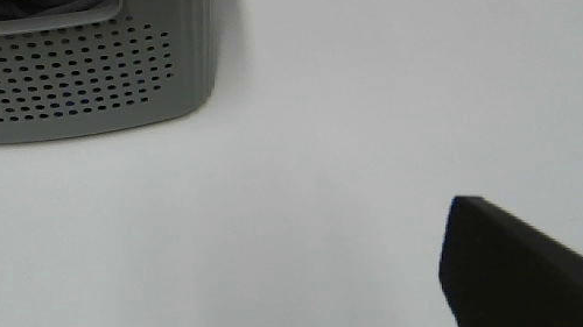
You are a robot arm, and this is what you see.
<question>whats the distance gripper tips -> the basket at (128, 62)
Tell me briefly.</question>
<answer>Right now, the basket at (128, 62) is 10.9 inches from the gripper tips.</answer>
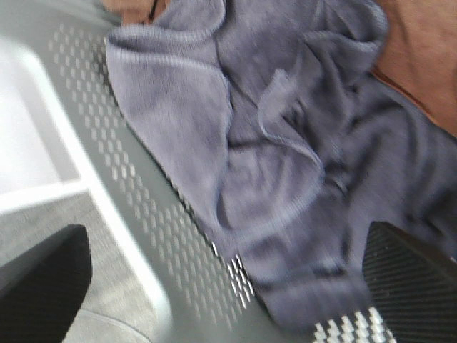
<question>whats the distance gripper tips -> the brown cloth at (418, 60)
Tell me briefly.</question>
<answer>Right now, the brown cloth at (418, 60) is 7.8 inches from the gripper tips.</answer>
